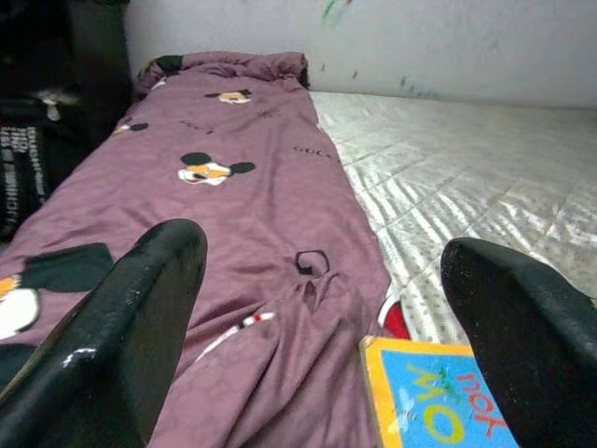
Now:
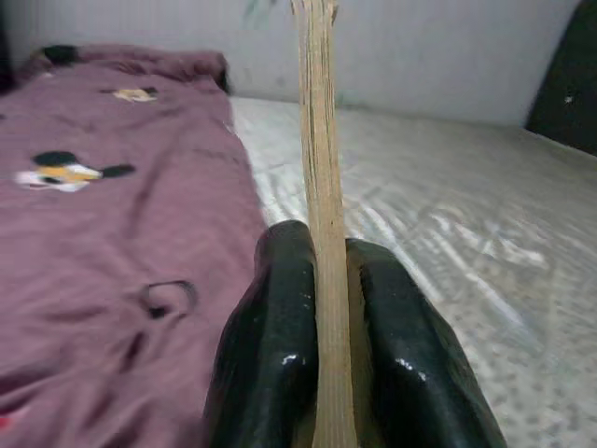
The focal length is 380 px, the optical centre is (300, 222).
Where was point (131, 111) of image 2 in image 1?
[235, 113]
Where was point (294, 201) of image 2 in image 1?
[379, 189]
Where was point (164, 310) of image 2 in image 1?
[312, 269]
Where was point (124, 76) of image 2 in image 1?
[221, 79]
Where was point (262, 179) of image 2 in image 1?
[351, 171]
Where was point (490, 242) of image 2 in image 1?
[555, 226]
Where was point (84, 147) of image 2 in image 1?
[212, 148]
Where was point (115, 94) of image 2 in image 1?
[219, 98]
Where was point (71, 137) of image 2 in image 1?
[200, 140]
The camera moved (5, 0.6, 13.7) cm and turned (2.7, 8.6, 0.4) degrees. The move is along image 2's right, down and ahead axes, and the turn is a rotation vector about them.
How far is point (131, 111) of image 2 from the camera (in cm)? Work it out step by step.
In image 1: (235, 113)
Lens distortion: small
With the camera's turn undone = (235, 113) rotated by (-2.7, -8.6, -0.4) degrees = (175, 129)
Disparity in x = 175 - 131 = 44 px
Pixels from centre = 175 - 300 = -125 px
Depth = (focal length · move right - pixels from centre · move ahead) / disparity = (380 · 5 - (-125) · 13.7) / 44 = (1900 - (-1712.5)) / 44 = 3612.5 / 44 = 82.1 cm
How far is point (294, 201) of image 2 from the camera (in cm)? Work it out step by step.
In image 1: (379, 189)
Lens distortion: small
With the camera's turn undone = (379, 189) rotated by (-2.7, -8.6, -0.4) degrees = (321, 207)
Disparity in x = 321 - 294 = 27 px
Pixels from centre = 321 - 300 = 21 px
Depth = (focal length · move right - pixels from centre · move ahead) / disparity = (380 · 5 - 21 · 13.7) / 27 = (1900 - 287.7) / 27 = 1612.3 / 27 = 59.7 cm
